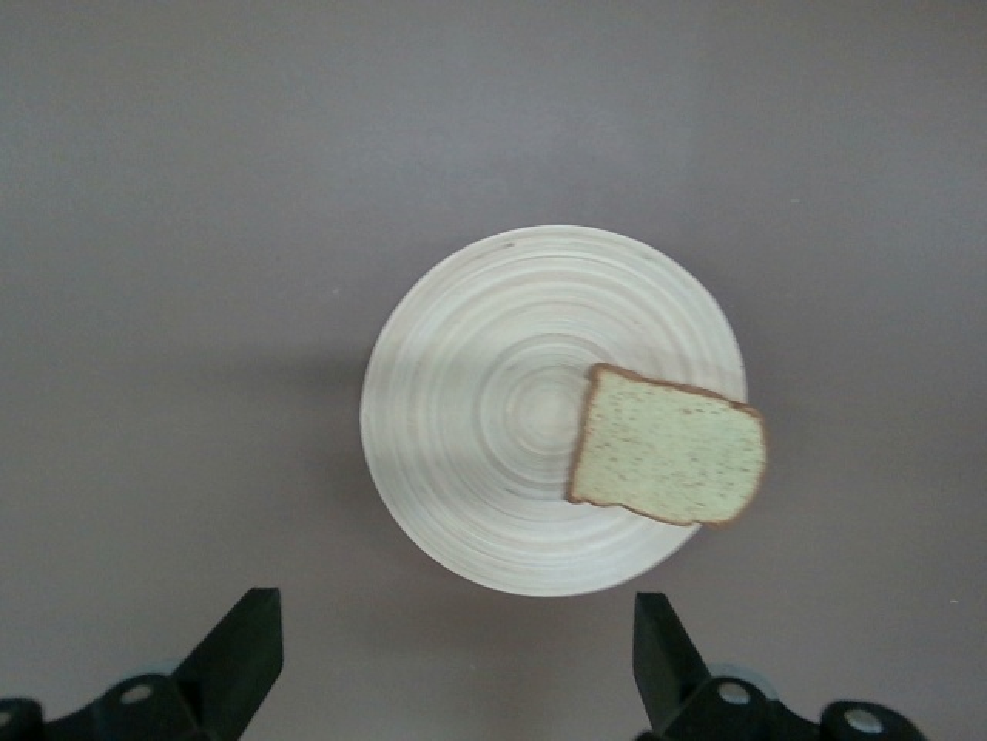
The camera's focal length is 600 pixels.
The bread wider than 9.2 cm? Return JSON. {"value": true}
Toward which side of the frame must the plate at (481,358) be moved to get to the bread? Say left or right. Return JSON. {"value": "right"}
